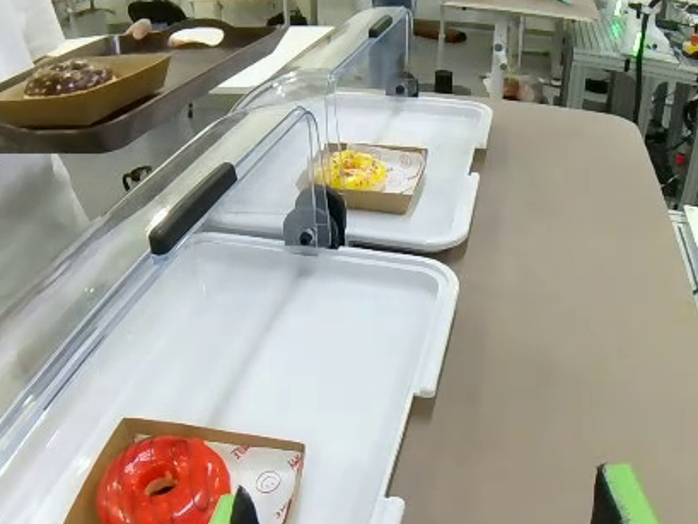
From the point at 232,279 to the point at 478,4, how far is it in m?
1.857

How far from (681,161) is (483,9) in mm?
1172

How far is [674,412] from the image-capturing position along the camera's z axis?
0.459 meters

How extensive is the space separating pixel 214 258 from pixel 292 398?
0.224 m

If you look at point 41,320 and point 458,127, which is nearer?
point 41,320

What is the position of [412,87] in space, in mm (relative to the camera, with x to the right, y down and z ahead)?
(103, -291, 1001)

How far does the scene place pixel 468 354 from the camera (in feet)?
1.739

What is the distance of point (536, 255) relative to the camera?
656mm

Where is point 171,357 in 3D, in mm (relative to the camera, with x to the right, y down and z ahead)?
(-157, 83, 527)

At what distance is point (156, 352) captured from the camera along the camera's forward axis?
0.534m

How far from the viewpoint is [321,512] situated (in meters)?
0.394

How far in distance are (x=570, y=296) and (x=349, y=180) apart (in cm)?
29.8

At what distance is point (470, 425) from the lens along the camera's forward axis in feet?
1.515

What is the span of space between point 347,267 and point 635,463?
0.328 m

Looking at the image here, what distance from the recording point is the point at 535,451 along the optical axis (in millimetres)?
437

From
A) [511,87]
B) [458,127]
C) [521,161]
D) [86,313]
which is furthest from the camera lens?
[511,87]

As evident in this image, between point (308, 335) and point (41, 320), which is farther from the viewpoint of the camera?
point (308, 335)

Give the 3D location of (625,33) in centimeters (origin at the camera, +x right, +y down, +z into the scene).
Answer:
(117.8, -101.0, 237.4)

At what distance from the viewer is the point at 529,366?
1.688 ft

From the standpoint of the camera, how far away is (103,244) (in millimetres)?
361

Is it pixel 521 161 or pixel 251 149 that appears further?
pixel 521 161

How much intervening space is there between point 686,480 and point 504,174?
510 millimetres

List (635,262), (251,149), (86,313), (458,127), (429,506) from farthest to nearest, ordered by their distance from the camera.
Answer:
(458,127) → (635,262) → (251,149) → (429,506) → (86,313)
